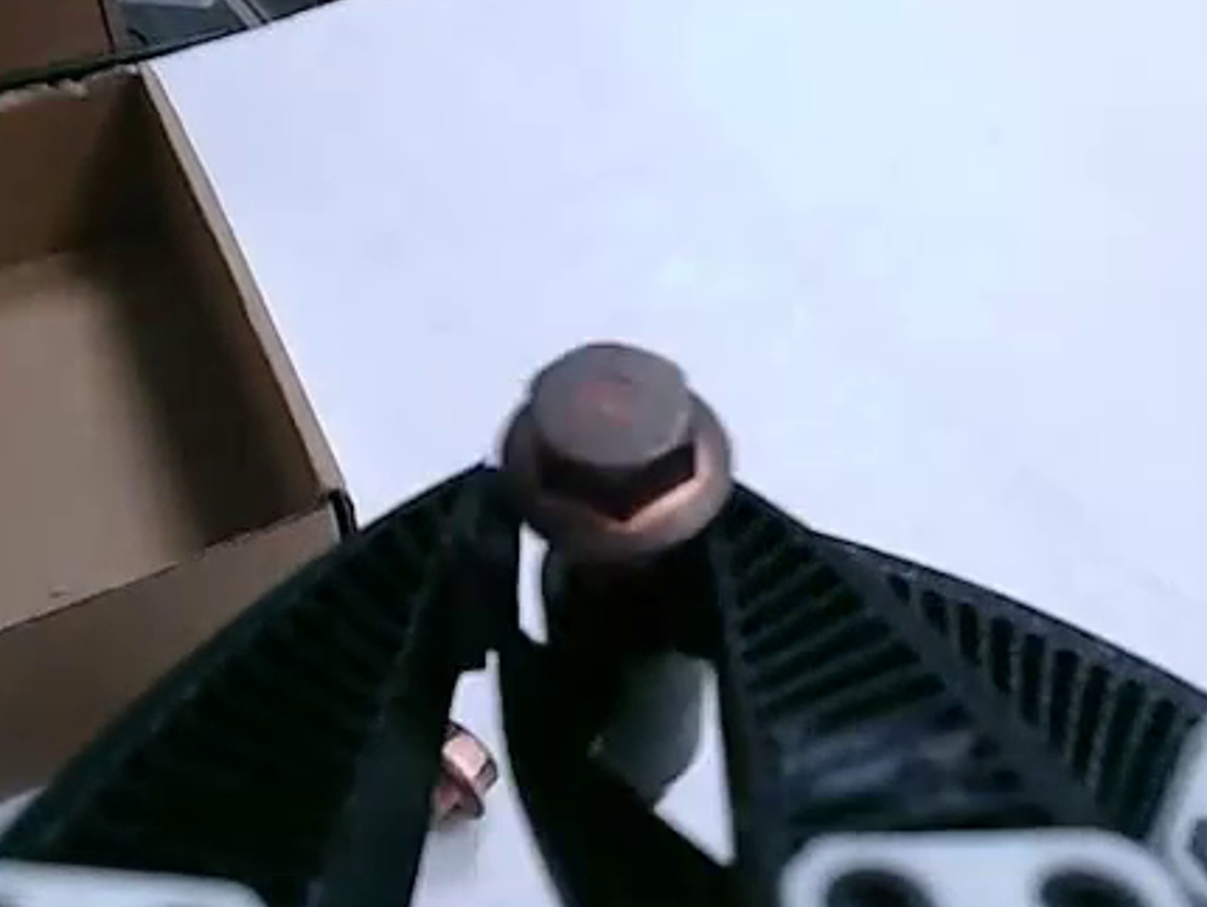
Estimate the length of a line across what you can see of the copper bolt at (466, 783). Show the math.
Real span ≈ 1.5 cm
Edges: (460, 817), (475, 737)
Span in pixels = √((475 - 460)² + (817 - 737)²) = 81 px
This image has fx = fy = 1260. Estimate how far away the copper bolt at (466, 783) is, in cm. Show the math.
Distance from the camera = focal length · real span / span in pixels = 1260 · 1.5 / 81 = 23.3 cm
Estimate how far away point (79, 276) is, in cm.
34.1
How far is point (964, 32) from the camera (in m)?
0.455
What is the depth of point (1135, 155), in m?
0.407
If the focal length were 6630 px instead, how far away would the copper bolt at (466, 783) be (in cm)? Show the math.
Distance from the camera = focal length · real span / span in pixels = 6630 · 1.5 / 81 = 122.8 cm
